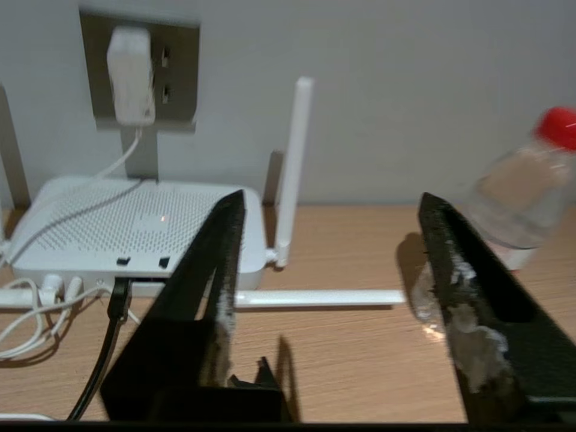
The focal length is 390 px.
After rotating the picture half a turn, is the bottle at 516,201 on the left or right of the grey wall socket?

left

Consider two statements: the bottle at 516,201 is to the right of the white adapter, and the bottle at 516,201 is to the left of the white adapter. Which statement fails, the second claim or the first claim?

the second claim

